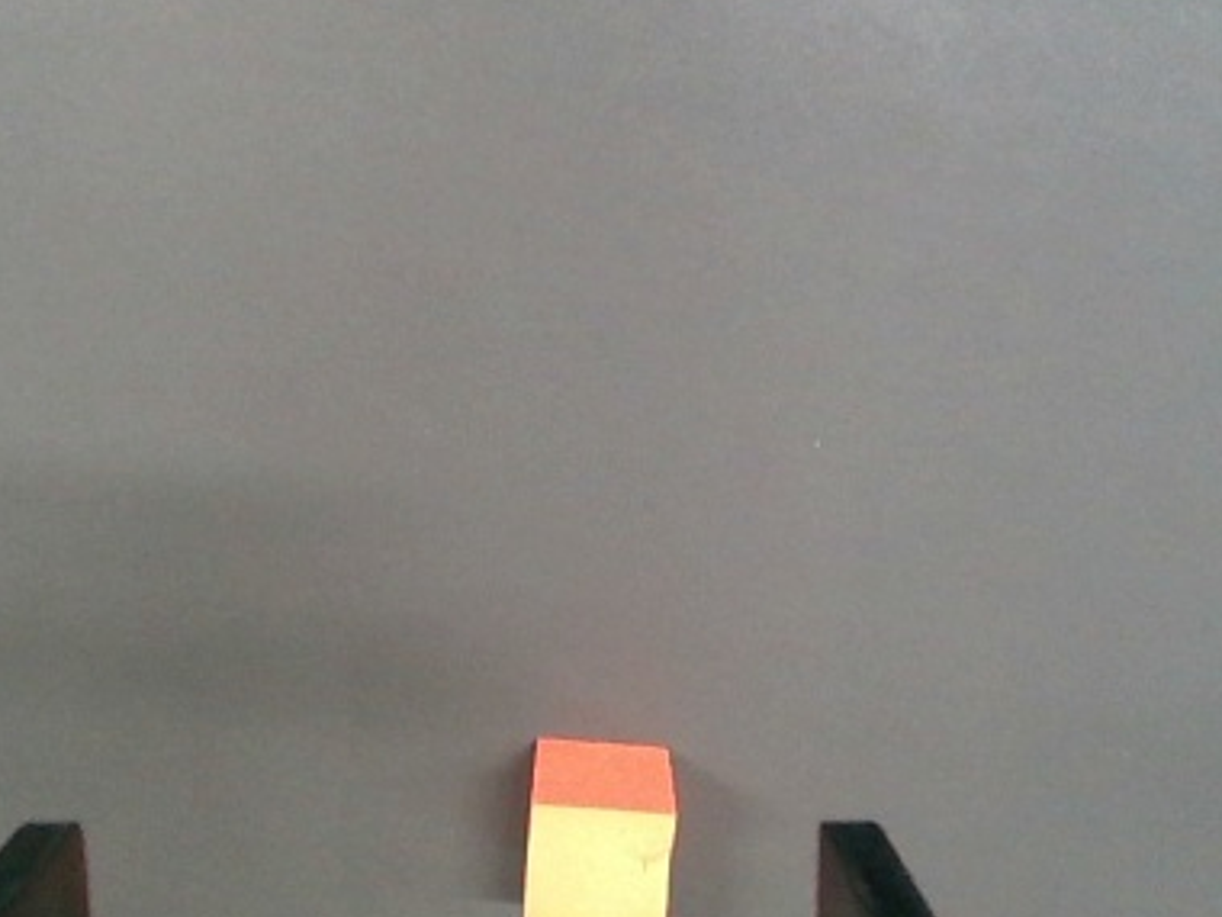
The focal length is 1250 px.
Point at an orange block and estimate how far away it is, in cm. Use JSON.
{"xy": [599, 870], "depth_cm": 51.7}
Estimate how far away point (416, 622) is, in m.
0.565
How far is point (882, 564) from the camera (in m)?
0.545
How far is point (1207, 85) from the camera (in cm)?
49.4
